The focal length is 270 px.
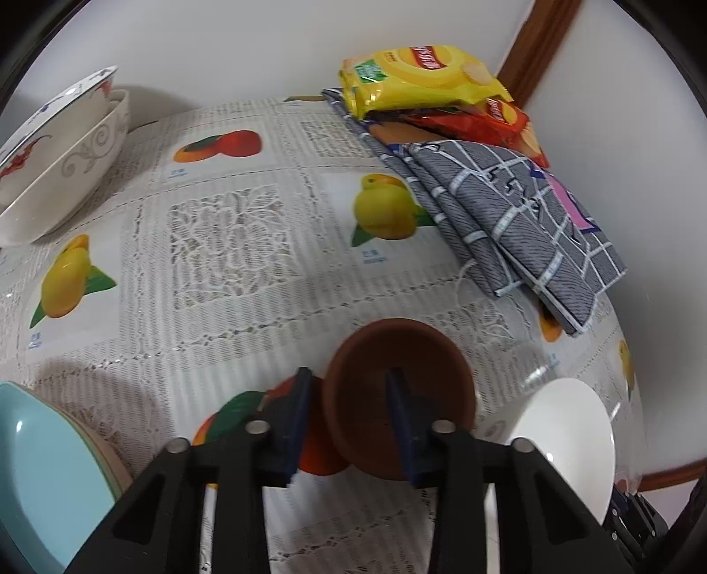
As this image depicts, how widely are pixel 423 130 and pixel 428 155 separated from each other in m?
0.121

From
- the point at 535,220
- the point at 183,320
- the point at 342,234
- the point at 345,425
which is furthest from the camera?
the point at 535,220

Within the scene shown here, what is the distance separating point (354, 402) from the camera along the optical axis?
118 mm

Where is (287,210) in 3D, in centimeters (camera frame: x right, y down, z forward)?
(-4.2, -6.5, 17.3)

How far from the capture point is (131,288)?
125 mm

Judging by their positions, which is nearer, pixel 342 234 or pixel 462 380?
pixel 462 380

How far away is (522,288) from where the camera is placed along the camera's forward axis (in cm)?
18.8

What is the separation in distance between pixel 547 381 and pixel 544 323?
1.86 inches

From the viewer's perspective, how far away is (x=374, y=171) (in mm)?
211

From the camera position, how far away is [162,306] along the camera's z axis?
127mm

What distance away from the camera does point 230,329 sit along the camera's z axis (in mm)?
132

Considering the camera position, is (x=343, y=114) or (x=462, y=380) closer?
(x=462, y=380)

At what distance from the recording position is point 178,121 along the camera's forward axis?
209 mm

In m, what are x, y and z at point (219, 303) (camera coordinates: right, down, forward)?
(-0.071, -0.002, 0.136)

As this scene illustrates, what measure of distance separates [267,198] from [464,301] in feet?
0.502

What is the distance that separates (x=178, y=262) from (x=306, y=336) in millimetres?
91

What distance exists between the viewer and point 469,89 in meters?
0.194
